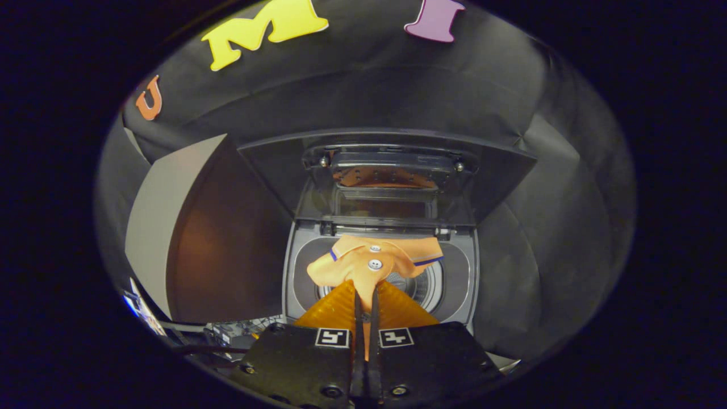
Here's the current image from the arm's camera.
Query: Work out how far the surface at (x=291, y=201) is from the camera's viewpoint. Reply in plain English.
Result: From the viewpoint of this photo, the surface at (x=291, y=201) is 27.5 centimetres away.
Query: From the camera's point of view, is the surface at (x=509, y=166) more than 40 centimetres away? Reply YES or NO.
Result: NO.
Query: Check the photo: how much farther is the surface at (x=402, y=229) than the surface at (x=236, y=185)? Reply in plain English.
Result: Relative to the camera, the surface at (x=402, y=229) is deeper than the surface at (x=236, y=185) by 10.1 centimetres.
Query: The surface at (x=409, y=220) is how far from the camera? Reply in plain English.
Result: From the lens, the surface at (x=409, y=220) is about 30.1 centimetres away.
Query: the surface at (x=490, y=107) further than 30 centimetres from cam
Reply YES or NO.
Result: YES.
